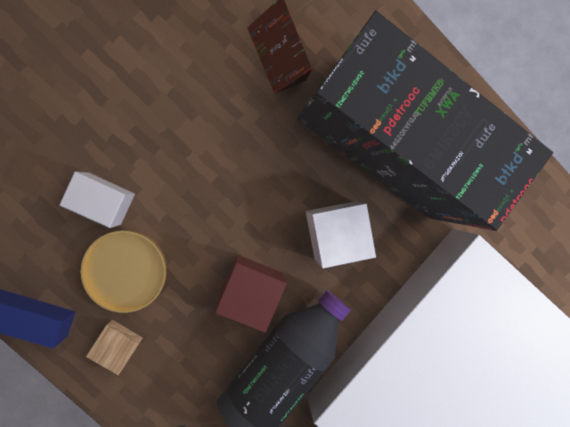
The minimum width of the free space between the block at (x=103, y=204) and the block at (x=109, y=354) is 9.7cm.
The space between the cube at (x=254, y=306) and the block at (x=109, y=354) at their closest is 8.5cm.
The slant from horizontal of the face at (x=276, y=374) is 21 degrees.
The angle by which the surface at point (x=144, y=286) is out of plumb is 90 degrees.
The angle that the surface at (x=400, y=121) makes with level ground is 0 degrees.
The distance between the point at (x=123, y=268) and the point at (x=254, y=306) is 14.0cm.
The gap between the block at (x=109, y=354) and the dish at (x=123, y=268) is 1.3cm.
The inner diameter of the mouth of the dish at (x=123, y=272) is 7.7cm.
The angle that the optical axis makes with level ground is 84 degrees.
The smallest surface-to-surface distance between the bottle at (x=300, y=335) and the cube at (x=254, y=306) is 0.9cm.
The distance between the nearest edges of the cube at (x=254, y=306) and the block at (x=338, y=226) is 3.6cm.
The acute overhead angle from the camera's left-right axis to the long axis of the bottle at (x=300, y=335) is 51 degrees.
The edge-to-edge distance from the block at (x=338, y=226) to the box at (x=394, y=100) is 3.3cm.
